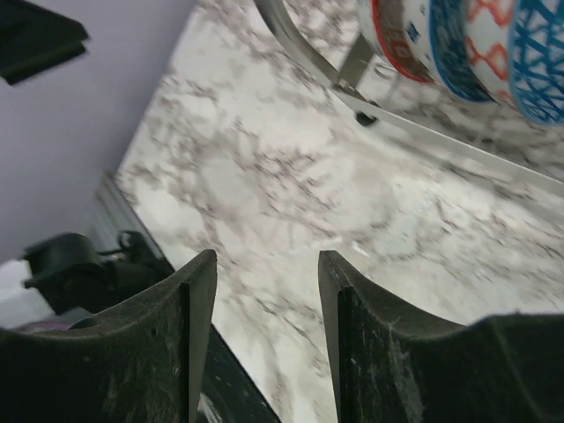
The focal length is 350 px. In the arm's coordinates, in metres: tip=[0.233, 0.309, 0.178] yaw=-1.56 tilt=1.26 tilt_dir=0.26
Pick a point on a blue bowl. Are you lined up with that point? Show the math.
Blue bowl: pixel (535, 50)
Spot straight below the gripper: (401, 282)
Gap right in the image ≈ 0.108 m
Gap up in the image ≈ 0.078 m
Image right, in the arm's axes = (cos(yaw), sin(yaw)) = (cos(-1.56), sin(-1.56)) = (0.011, -1.000)
Image up, in the arm's axes = (-sin(yaw), cos(yaw)) = (1.000, 0.011)
Move = gap right · image right + gap up · image up = 0.108 · (0.011, -1.000) + 0.078 · (1.000, 0.011) = (0.079, -0.107) m
New position = tip + move = (0.233, 0.309) + (0.079, -0.107) = (0.312, 0.202) m
Length of the move = √(0.079² + (-0.107)²) = 0.133 m
Lined up (within 0.02 m)? 0.133 ≥ 0.02, so no
